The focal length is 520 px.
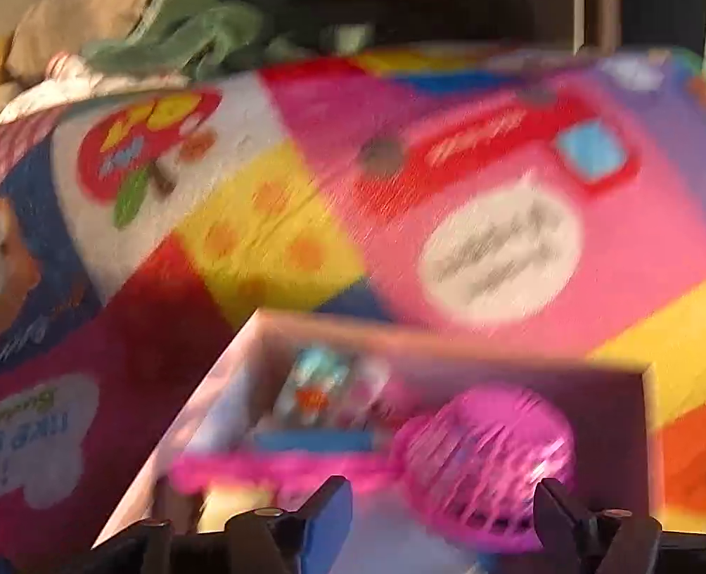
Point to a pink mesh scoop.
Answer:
[489,466]

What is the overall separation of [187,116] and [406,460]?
0.297 m

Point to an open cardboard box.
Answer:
(432, 347)

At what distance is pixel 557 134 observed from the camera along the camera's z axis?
0.916ft

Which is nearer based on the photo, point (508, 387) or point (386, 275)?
point (508, 387)

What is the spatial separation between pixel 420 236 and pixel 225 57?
627 mm

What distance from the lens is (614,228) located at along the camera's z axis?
26.3cm

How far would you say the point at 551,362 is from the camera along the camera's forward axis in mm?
213

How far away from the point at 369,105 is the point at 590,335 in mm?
193

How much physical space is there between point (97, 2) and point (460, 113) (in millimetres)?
870

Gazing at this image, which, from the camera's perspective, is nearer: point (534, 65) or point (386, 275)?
point (386, 275)

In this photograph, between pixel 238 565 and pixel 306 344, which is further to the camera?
pixel 306 344

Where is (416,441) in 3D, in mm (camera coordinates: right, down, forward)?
(23, 58, 191)

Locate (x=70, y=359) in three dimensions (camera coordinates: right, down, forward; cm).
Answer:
(-22.5, 4.8, 36.8)

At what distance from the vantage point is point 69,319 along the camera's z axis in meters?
0.389

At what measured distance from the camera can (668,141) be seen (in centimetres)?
27.1

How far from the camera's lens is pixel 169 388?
0.326 meters

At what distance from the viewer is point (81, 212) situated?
376 mm

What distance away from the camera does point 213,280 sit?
1.087 ft
